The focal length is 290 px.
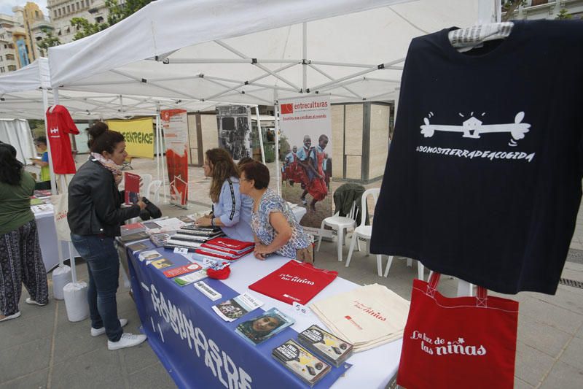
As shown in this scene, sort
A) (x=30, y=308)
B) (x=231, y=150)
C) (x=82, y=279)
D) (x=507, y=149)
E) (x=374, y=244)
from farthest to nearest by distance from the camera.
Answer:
1. (x=231, y=150)
2. (x=82, y=279)
3. (x=30, y=308)
4. (x=374, y=244)
5. (x=507, y=149)

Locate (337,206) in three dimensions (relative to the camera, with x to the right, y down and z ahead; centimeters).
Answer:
(71, 19, 456)

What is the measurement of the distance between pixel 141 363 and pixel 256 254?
1.29m

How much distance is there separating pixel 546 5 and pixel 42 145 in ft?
73.7

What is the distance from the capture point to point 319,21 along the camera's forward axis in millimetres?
2664

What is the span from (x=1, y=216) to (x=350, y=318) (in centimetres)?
318

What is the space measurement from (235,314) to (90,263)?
1.40 meters

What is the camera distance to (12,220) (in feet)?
8.84

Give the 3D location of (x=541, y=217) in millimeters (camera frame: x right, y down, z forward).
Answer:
(653, 59, 761)

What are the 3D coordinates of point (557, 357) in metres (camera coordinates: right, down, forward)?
(2.06, 1.26, 2.26)

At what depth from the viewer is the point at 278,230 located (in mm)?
2086

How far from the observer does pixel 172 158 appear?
23.4ft

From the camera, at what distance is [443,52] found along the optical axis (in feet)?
2.89

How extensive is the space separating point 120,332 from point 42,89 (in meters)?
2.52

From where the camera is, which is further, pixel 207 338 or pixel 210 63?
pixel 210 63

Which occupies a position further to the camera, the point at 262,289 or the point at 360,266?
the point at 360,266

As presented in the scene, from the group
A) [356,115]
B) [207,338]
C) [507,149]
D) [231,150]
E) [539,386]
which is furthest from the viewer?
[356,115]

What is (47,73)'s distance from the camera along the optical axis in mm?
2961

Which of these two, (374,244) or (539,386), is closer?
(374,244)

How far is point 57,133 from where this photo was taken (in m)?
2.70

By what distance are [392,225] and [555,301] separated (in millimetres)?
3310

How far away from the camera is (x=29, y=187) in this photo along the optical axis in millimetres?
2799

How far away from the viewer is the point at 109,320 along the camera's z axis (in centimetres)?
235
